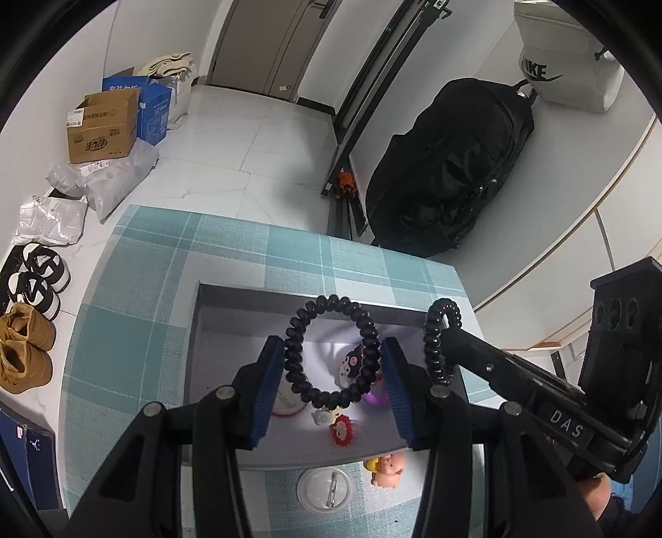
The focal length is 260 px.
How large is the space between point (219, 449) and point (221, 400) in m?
0.021

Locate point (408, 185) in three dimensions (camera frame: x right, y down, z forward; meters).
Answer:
(0.156, -0.195, 0.471)

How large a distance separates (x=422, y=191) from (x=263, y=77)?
214.2 centimetres

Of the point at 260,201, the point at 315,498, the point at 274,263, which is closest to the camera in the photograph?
the point at 315,498

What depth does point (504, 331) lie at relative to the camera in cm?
63.7

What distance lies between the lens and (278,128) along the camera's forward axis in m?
1.414

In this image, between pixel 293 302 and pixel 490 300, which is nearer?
pixel 293 302

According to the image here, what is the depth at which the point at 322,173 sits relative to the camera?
1.250 metres

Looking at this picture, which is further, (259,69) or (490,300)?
(259,69)

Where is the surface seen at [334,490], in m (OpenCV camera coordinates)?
(0.003, 0.147, 0.135)

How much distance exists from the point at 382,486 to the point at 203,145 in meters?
1.376

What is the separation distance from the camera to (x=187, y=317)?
0.564 ft

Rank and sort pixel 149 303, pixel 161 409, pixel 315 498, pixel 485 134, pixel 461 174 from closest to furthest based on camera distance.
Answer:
1. pixel 161 409
2. pixel 315 498
3. pixel 149 303
4. pixel 485 134
5. pixel 461 174

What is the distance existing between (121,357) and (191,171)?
3.298ft

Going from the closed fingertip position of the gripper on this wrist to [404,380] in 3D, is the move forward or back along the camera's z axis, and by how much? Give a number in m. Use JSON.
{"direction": "back", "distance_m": 0.047}

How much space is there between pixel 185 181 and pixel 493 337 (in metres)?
1.227

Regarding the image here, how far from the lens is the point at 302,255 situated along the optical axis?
0.260m

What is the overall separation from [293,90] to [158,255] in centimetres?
232.4

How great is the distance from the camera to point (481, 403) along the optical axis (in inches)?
9.13

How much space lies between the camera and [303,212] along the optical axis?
0.991 meters

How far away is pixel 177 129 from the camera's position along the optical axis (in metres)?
1.011

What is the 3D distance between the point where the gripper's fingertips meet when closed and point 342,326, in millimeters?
60

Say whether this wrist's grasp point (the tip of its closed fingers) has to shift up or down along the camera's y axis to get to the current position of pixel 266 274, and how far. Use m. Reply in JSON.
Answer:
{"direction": "up", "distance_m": 0.042}

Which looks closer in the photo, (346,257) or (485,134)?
(346,257)

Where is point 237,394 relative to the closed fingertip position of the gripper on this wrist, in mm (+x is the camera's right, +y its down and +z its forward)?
(-30, 2, -57)

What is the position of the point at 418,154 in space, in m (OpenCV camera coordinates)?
(0.177, -0.256, 0.447)

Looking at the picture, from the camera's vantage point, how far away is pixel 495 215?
0.434 metres
